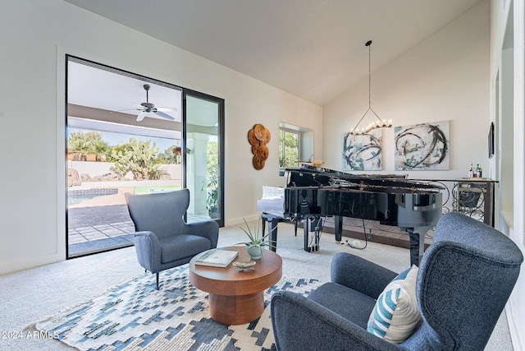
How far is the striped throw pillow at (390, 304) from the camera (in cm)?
89.2
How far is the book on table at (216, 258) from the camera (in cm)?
203.0
